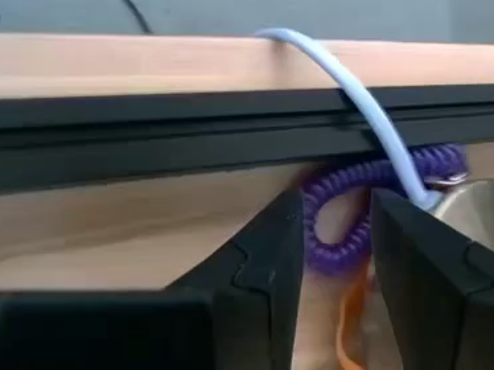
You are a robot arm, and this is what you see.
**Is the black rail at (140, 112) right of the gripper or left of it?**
From what I can see, left.

